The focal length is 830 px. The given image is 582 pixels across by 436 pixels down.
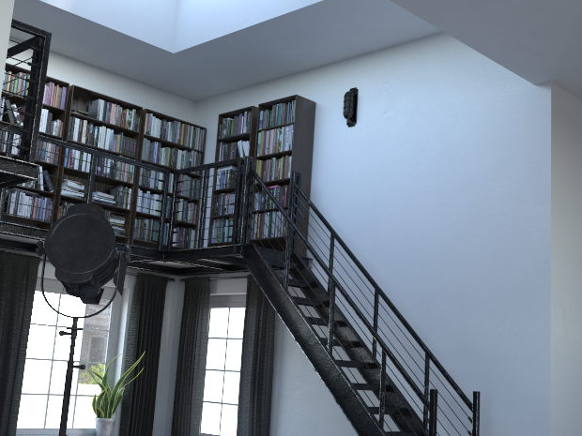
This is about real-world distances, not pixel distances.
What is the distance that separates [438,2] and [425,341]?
2.98m

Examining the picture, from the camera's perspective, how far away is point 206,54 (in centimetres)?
845

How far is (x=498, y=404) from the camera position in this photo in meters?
6.47

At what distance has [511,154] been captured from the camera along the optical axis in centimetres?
679

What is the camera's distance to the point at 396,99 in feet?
25.5

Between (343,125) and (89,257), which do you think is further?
(343,125)

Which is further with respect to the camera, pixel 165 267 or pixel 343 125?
pixel 165 267

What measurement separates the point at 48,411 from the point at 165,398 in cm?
136

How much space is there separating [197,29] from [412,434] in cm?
440

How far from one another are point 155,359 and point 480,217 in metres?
4.07

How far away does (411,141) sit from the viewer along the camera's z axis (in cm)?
755

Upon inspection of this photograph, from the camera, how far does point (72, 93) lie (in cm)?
847

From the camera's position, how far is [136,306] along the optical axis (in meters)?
9.03

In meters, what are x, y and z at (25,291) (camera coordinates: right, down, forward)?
(-2.57, 0.71, 8.14)

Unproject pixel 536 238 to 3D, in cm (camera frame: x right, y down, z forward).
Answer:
(193, 16, 649)

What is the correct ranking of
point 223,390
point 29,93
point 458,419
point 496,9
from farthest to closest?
point 223,390 > point 458,419 > point 496,9 > point 29,93

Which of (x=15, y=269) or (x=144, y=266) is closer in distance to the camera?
(x=15, y=269)

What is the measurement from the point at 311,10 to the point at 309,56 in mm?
1072

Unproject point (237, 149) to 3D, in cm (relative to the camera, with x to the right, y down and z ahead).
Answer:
(-57, -73, 890)

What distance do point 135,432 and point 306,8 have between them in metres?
4.76

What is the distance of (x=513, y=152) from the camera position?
6.77m

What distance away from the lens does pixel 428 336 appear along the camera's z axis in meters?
7.05

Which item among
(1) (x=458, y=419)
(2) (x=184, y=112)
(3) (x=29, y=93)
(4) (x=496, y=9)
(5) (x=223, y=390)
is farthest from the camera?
(2) (x=184, y=112)
